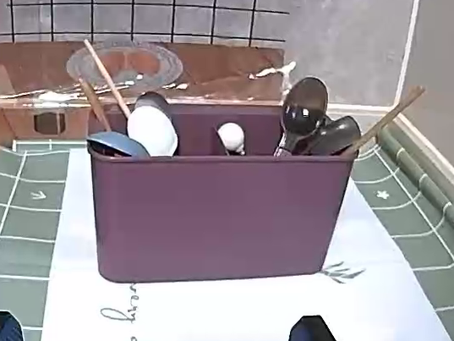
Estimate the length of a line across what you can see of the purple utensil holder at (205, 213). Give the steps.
True size ≈ 17.8 cm
Edges: (93, 195), (345, 187)
Size in the image = √((345 - 93)² + (195 - 187)²) = 252 px
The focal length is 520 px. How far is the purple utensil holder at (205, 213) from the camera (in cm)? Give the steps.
Depth = focal length · true size / size in the image = 520 · 17.8 / 252 = 36.7 cm
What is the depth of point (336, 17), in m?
0.51
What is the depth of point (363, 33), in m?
0.52
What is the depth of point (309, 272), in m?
0.40
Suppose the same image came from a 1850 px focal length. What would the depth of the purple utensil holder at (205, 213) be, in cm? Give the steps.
Depth = focal length · true size / size in the image = 1850 · 17.8 / 252 = 130.7 cm
